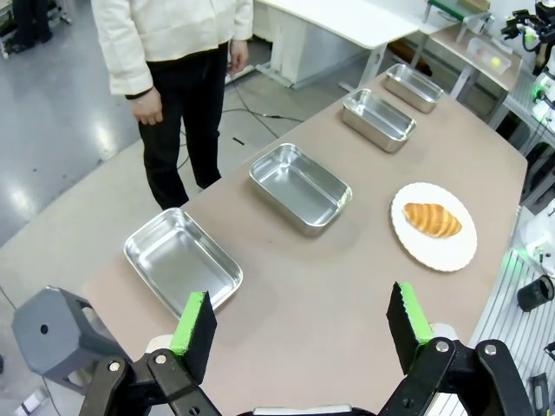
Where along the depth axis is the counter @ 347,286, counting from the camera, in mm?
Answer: 544 millimeters
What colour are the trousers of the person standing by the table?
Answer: The person's trousers are black.
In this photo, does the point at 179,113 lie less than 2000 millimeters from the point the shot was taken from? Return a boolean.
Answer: True
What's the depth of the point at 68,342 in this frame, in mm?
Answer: 760 millimeters
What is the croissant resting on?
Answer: A white plate
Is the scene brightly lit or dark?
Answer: The scene is brightly lit.
